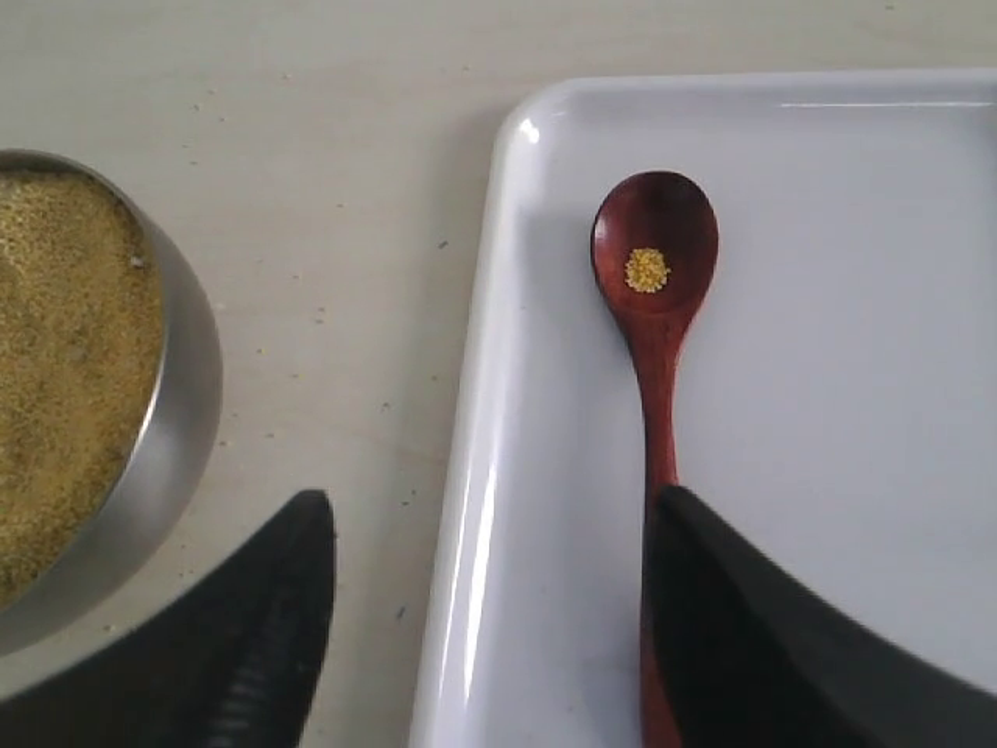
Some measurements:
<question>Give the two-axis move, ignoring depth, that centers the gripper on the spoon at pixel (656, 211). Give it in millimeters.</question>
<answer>Right 57mm and up 22mm</answer>
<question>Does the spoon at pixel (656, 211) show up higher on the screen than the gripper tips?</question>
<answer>Yes</answer>
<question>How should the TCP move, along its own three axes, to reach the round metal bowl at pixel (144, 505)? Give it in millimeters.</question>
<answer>Left 89mm, down 37mm and forward 71mm</answer>
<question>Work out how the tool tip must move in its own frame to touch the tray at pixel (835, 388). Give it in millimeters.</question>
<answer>Right 108mm, down 26mm and forward 119mm</answer>
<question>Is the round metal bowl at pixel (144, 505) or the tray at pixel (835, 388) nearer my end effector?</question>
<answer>The round metal bowl</answer>
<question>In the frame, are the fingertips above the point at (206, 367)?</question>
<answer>No</answer>
